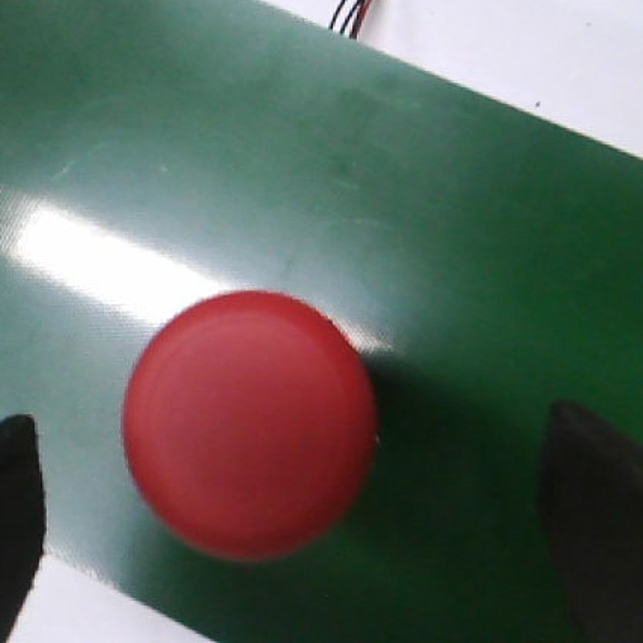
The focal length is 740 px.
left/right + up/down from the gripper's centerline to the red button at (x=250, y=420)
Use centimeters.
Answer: 0.8cm left, 1.3cm up
